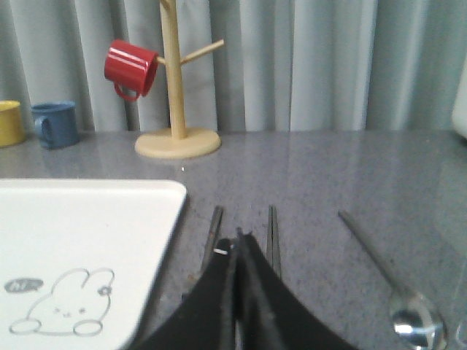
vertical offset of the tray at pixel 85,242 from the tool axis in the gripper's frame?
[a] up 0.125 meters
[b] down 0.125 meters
b

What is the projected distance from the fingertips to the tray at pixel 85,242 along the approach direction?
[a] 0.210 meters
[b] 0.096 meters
a

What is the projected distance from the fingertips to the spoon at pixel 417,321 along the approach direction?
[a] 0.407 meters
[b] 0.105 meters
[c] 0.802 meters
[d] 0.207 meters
b

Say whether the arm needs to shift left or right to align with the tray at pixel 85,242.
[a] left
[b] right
a

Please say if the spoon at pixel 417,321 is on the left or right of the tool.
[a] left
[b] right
b

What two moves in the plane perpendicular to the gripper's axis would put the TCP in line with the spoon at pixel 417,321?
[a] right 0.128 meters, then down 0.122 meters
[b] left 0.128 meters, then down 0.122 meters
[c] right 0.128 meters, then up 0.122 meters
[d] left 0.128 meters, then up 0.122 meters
a

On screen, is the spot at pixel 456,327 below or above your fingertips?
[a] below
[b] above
a

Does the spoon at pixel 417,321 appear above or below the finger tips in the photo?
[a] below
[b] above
a

